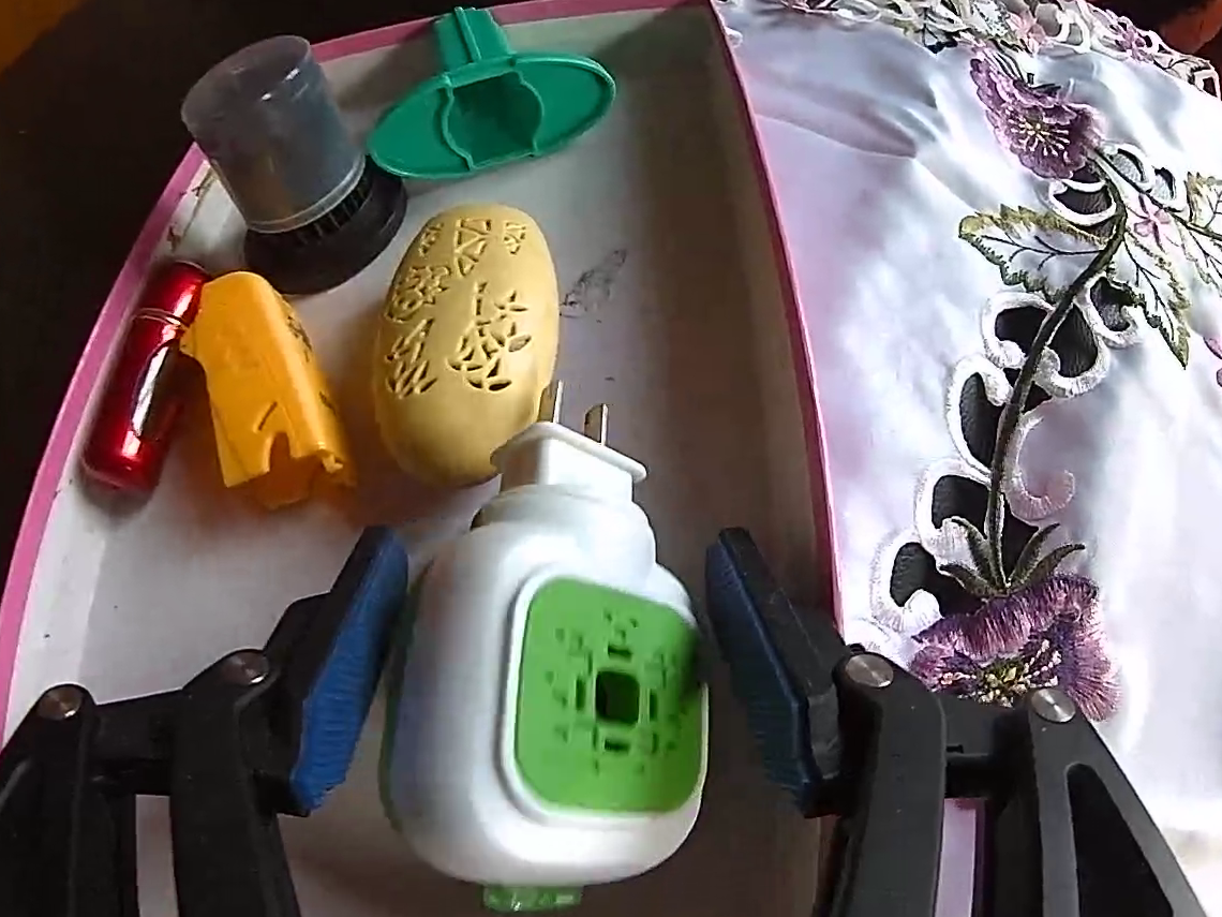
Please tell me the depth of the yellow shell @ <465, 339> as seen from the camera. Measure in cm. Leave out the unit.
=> 14
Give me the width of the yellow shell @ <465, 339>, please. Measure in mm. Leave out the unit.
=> 41
